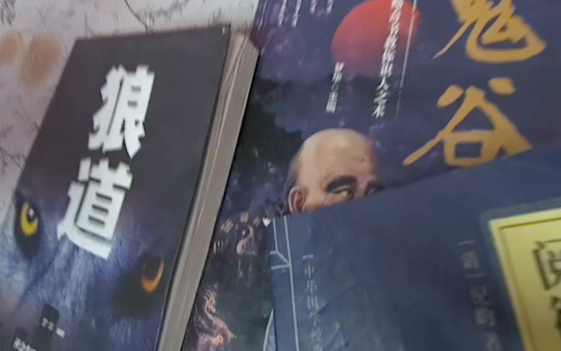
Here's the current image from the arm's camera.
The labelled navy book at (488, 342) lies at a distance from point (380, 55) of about 112 mm.
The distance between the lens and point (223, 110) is 208 mm.
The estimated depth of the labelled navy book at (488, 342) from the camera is 143 mm.
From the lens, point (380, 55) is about 204 mm away.
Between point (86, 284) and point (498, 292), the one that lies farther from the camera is point (86, 284).
